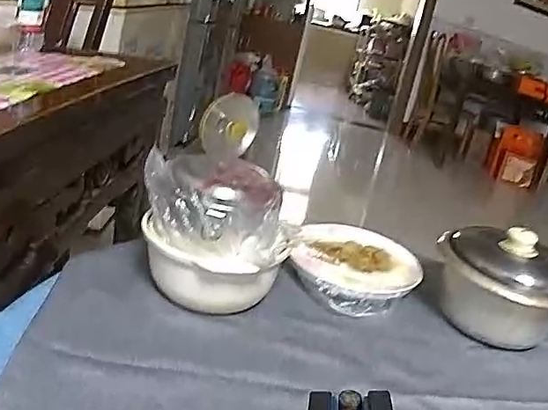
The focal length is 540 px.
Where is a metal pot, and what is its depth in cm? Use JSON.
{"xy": [505, 285], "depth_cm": 66.0}
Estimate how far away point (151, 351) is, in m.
0.54
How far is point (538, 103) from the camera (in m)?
4.03
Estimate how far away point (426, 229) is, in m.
2.85
